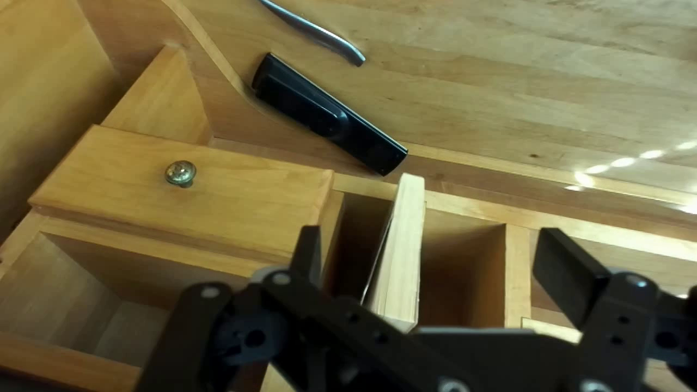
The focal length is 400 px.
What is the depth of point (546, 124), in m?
0.43
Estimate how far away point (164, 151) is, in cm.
31.7
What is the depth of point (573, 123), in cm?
41.9
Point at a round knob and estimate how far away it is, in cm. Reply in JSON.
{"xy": [180, 173], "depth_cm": 28.6}
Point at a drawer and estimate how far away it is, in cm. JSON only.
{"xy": [238, 215], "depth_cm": 28.8}
